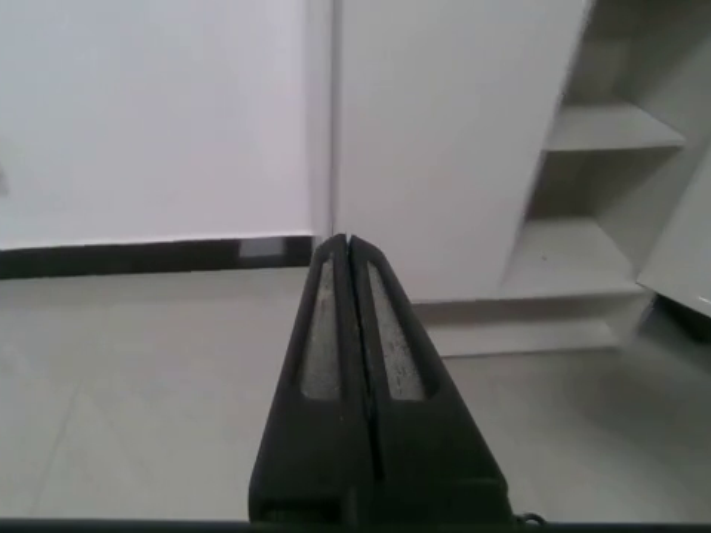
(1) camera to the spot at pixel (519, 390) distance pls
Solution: 85.7cm
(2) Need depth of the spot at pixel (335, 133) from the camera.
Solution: 58.0cm
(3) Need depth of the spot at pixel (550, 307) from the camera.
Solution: 92.6cm
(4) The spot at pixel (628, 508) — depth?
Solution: 71.6cm
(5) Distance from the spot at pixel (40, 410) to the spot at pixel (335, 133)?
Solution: 65.6cm
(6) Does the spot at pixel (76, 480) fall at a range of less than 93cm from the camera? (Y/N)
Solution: Y
